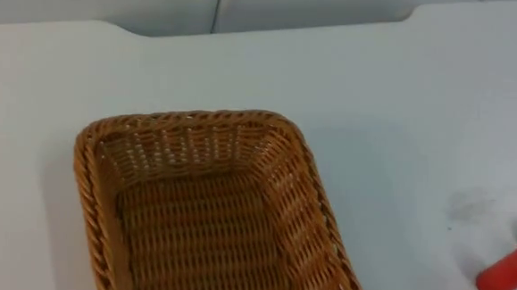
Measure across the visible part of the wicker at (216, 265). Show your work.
Real size ≈ 18.5 cm
Edge pixels: (97, 286), (342, 245)
Apparent size = √((342 - 97)² + (286 - 245)²) = 248 px
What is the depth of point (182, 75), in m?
0.569
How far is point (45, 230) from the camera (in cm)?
44.0
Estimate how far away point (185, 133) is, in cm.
45.5
